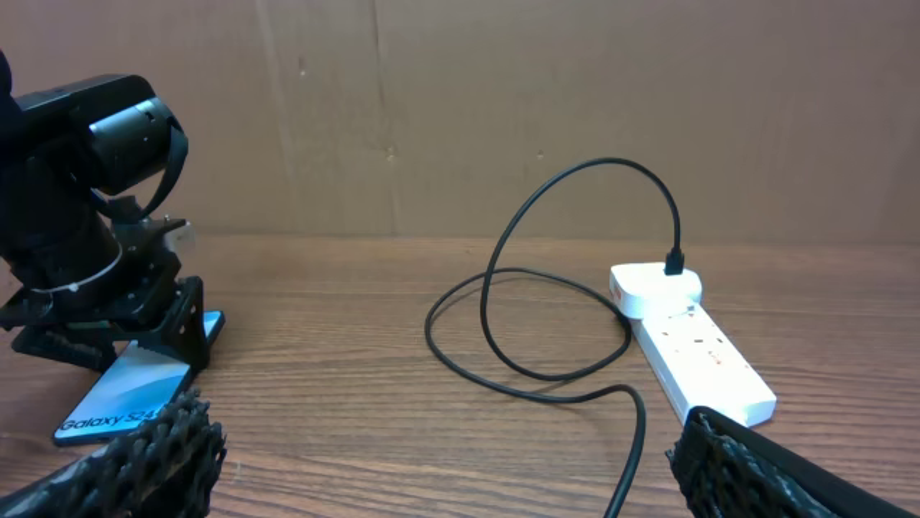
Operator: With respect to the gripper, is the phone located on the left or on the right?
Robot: left
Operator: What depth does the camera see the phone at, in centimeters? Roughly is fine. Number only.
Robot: 38
